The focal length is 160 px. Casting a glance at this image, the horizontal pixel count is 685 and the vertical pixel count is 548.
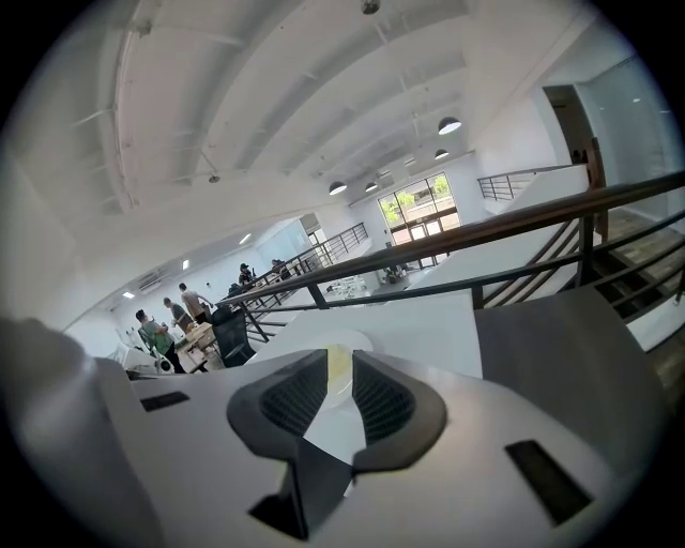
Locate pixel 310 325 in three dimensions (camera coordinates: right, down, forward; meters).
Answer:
(-0.076, 0.133, 0.392)

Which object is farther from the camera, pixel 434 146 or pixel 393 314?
pixel 434 146

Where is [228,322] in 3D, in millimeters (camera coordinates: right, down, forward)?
(-1243, 549, 1542)

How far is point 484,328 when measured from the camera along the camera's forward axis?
1.280ft

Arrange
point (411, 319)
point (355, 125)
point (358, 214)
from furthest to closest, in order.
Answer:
point (358, 214) > point (355, 125) > point (411, 319)

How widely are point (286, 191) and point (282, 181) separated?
32.8 cm

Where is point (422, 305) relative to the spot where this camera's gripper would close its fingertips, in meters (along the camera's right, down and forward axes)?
(0.154, 0.006, 0.166)

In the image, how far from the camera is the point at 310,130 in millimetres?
3032

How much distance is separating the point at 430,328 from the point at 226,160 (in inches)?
173.41

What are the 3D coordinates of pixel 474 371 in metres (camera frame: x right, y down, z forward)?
(0.142, 0.105, 0.127)

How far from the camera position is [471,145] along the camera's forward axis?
3804mm

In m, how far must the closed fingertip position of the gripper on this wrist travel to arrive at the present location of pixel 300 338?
0.279

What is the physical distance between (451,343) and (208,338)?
2.984 meters

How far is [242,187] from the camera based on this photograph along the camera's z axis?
11.371 feet

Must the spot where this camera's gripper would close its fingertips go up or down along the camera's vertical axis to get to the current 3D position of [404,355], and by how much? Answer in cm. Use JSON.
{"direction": "down", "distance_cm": 5.8}

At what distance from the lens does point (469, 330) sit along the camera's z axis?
0.177 metres

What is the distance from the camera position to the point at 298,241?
5.426 metres

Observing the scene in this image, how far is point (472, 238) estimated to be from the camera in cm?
47.8

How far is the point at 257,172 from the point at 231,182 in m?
0.841

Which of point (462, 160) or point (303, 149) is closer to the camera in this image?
point (303, 149)

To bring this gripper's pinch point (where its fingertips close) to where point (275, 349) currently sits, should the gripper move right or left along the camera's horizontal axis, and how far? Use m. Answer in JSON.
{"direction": "left", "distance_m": 0.148}

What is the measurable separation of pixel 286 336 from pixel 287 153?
186.68 inches

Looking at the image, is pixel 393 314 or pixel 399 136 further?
pixel 399 136

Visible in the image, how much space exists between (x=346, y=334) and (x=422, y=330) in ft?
0.425

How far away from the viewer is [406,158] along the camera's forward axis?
505.0cm

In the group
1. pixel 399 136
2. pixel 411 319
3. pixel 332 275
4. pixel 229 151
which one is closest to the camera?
pixel 411 319

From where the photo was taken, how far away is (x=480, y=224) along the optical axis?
18.20 inches
